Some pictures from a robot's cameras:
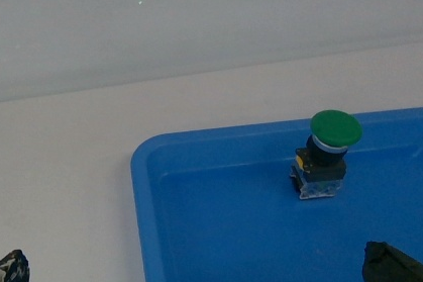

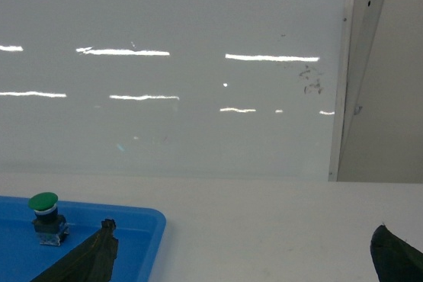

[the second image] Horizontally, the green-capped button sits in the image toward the left.
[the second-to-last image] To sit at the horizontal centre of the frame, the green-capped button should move left.
